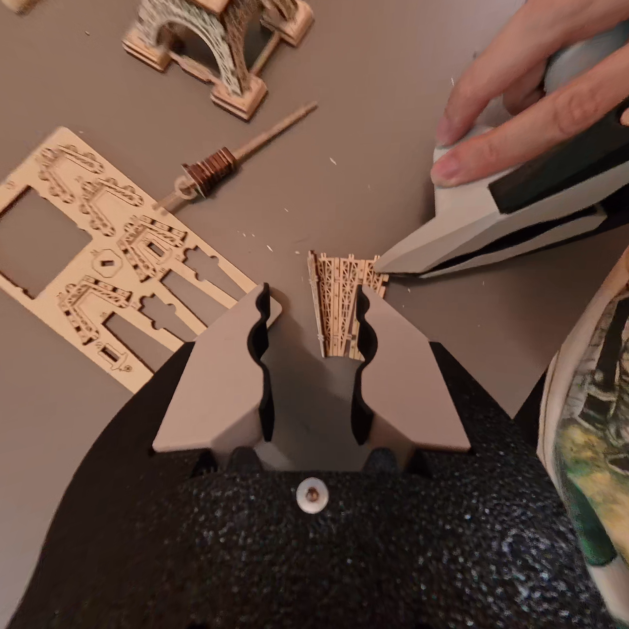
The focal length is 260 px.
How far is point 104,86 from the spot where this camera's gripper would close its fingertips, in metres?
0.175

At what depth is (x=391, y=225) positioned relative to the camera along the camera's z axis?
6.53 inches

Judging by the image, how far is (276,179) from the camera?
162 millimetres

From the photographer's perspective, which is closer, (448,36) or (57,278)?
(57,278)

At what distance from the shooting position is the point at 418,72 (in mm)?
173

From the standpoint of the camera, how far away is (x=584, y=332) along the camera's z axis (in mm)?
204

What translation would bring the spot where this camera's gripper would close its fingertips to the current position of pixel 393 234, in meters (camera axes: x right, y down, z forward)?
(0.049, -0.036, 0.013)

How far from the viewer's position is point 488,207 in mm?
101

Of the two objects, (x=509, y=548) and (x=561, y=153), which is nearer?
(x=509, y=548)

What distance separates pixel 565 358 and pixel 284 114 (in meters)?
0.271

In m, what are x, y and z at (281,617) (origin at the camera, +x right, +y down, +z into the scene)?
(-0.005, 0.043, 0.037)

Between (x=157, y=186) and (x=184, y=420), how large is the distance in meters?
0.149

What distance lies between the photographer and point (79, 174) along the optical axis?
0.151m

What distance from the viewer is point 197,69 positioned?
15.9cm

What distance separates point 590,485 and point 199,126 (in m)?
0.358

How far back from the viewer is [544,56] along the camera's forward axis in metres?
0.091

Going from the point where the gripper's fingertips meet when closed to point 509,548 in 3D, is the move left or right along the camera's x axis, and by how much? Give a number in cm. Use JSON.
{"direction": "right", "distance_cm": 3.2}

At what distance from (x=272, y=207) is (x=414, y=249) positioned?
8.8 centimetres

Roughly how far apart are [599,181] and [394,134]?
11.7 centimetres

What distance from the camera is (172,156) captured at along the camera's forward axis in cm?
15.8

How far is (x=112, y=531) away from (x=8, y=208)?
19.6 centimetres

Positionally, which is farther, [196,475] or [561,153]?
[561,153]

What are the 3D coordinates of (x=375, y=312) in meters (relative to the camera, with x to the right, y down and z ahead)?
(0.025, -0.001, 0.110)

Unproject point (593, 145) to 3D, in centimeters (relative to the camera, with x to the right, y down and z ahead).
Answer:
(8.2, -5.0, 7.8)

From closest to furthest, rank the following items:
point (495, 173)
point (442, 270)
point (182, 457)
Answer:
point (182, 457), point (495, 173), point (442, 270)

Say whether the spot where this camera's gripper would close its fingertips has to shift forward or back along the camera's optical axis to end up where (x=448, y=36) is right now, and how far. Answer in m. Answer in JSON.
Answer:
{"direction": "forward", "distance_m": 0.023}

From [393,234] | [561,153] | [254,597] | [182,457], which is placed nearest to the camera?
[254,597]
